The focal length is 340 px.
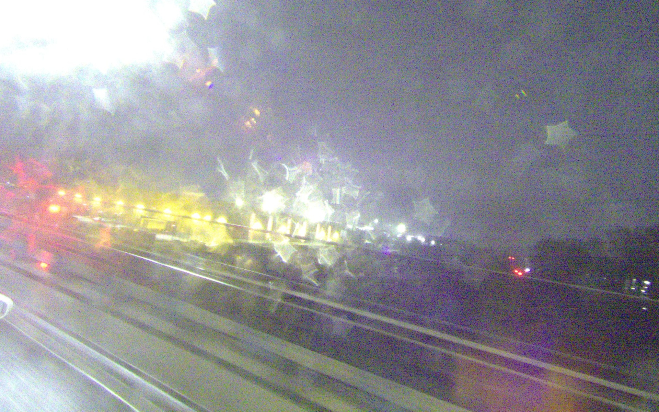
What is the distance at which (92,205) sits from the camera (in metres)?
9.65

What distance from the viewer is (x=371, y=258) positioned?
18.4ft

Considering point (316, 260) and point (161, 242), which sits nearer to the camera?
point (316, 260)

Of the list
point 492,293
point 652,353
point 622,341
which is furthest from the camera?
point 622,341

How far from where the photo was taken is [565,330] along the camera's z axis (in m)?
52.6

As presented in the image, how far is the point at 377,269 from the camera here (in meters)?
5.61

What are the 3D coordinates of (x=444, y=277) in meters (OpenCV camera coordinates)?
(1.71, 0.91, 5.09)

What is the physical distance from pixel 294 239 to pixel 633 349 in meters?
60.2

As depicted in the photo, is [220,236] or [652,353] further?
[652,353]

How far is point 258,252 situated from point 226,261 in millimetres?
881

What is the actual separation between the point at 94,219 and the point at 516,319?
62.0m

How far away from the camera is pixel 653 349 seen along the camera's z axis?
49275 mm

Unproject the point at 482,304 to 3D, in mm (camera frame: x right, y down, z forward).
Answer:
(30213, 17049, 67416)

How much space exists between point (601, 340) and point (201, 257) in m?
60.2

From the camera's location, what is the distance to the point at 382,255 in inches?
217

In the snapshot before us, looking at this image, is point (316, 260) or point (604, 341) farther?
point (604, 341)

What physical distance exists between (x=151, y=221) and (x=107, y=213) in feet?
6.31

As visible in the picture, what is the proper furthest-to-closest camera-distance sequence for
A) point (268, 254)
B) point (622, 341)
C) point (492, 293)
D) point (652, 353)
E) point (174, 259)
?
point (622, 341), point (652, 353), point (174, 259), point (268, 254), point (492, 293)

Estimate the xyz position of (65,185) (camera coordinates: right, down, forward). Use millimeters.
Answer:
(-6924, -733, 8829)

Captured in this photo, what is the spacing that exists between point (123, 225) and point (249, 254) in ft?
14.6

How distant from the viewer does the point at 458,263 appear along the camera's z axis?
15.9 ft

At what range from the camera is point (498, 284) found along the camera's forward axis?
457cm

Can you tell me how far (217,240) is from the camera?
7.33 meters
